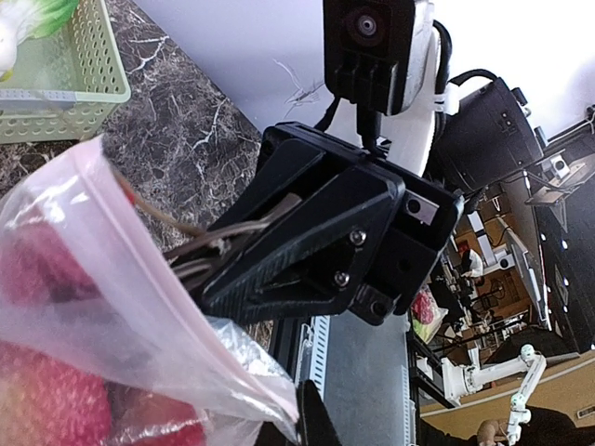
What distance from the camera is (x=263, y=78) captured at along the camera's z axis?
621 mm

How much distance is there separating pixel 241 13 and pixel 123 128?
361 mm

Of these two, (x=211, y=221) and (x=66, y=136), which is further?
(x=211, y=221)

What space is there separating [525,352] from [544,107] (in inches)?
28.81

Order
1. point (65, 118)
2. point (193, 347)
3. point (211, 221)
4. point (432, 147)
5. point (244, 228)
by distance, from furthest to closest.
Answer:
point (211, 221) > point (65, 118) > point (432, 147) > point (244, 228) > point (193, 347)

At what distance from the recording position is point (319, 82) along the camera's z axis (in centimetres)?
62.0

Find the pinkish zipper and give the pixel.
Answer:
(139, 251)

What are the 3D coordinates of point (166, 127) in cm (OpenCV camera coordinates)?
(-17.4, -13.7, 41.7)

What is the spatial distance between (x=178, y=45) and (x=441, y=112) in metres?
0.63

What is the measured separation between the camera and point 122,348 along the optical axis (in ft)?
0.24

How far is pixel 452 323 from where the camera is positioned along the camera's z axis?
12.571ft

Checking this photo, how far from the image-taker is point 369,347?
0.62 m

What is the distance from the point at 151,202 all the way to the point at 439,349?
134.39 inches

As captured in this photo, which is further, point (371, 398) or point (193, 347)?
point (371, 398)

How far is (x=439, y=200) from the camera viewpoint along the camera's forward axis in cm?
12.4

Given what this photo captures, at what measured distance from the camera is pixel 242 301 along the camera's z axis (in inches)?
3.84

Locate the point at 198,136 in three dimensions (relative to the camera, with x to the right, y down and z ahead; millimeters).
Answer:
(-141, -136, 469)

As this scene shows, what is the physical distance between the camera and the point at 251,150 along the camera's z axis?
22.73 inches
